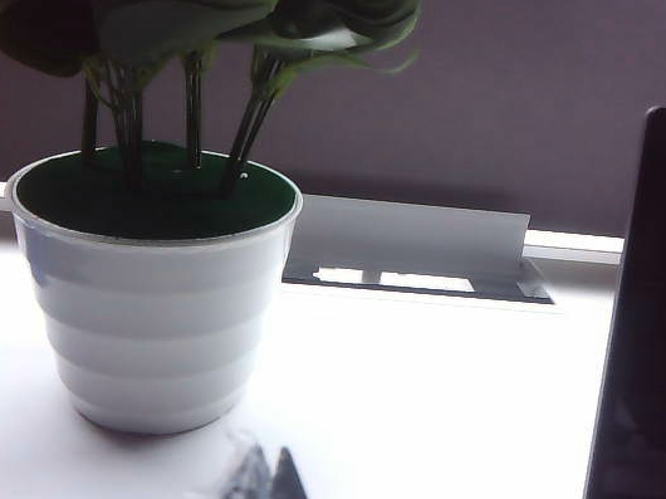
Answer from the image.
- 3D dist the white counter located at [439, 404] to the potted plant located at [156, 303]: 20.6cm
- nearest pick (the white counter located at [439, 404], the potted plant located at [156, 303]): The potted plant
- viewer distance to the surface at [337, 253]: 58.9cm
